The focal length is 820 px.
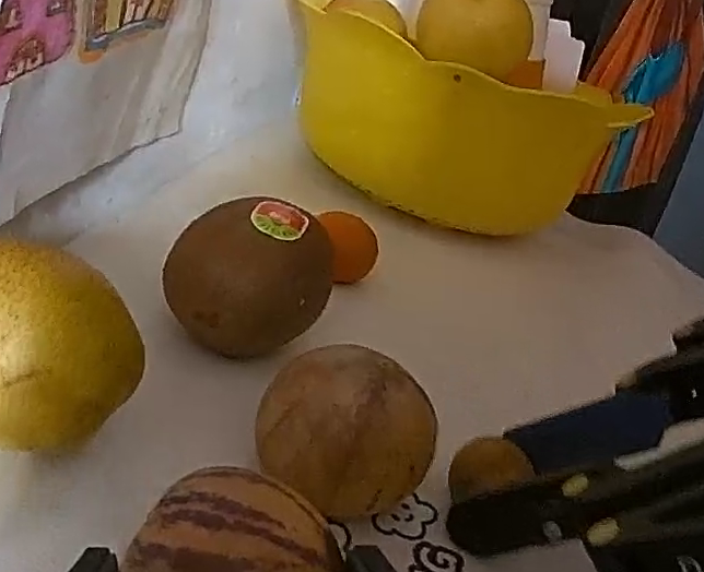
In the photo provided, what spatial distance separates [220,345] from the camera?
25.9 centimetres

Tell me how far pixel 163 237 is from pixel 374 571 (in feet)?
0.763

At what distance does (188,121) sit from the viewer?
39.6cm

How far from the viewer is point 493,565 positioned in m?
0.220

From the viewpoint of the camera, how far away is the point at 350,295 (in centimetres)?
34.4

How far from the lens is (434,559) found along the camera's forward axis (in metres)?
0.215

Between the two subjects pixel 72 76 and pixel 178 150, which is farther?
pixel 178 150

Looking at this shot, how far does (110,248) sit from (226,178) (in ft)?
0.381

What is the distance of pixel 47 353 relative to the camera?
174mm

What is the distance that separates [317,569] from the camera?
13.1 cm

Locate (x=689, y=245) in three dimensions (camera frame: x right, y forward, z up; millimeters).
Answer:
(850, 1919, 117)

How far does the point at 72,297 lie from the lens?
18.4 centimetres

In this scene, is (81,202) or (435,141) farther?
(435,141)

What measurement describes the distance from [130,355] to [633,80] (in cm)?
96.7

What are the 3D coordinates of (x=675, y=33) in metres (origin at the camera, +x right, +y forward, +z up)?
(0.474, 1.074, 0.370)

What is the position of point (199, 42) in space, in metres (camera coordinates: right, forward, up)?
(-0.068, 0.365, 0.116)

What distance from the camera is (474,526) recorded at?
216mm

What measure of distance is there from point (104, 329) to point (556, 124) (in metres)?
0.274

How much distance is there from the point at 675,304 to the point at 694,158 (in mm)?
1485

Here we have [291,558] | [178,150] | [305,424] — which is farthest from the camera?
[178,150]

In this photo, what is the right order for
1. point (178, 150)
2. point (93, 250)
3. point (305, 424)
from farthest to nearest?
point (178, 150), point (93, 250), point (305, 424)

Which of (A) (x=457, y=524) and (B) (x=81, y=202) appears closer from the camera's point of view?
(A) (x=457, y=524)

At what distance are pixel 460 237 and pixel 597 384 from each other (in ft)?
0.431
